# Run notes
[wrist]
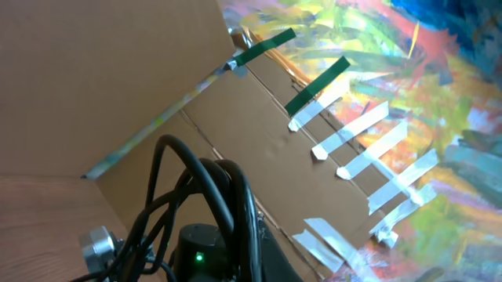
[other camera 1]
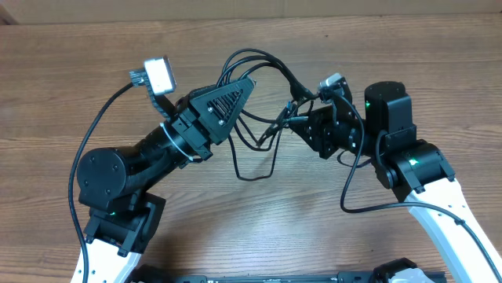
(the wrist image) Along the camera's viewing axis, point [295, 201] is 89 centimeters out.
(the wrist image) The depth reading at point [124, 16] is 57 centimeters.
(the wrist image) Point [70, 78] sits 60 centimeters from the camera.
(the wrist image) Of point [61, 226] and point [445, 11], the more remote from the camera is point [445, 11].
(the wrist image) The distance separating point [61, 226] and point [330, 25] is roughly 117 centimeters.
